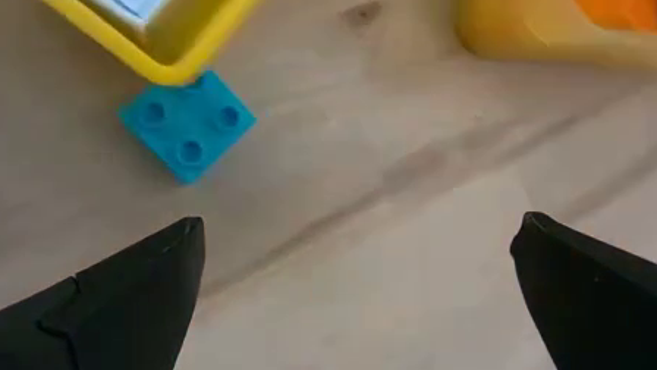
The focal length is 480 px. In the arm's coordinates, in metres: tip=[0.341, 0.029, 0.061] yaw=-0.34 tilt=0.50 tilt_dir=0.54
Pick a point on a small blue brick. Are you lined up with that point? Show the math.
Small blue brick: pixel (188, 124)
Spot straight below the gripper: (278, 207)
Offset right in the picture: about -0.035 m
Offset up in the picture: about 0.029 m
Picture right, in the arm's axes = (cos(yaw), sin(yaw)) = (cos(-0.34), sin(-0.34)) = (0.943, -0.333)
Picture up, in the arm's axes = (-sin(yaw), cos(yaw)) = (0.333, 0.943)
Move = offset right * picture right + offset up * picture up = -0.035 * (0.943, -0.333) + 0.029 * (0.333, 0.943) = (-0.023, 0.039) m
Goal = tip + move = (0.341, 0.029) + (-0.023, 0.039) = (0.318, 0.068) m
Distance to move = sqrt((-0.023)^2 + 0.039^2) = 0.045 m
Lined up (within 0.02 m)? 0.045 >= 0.02, so no
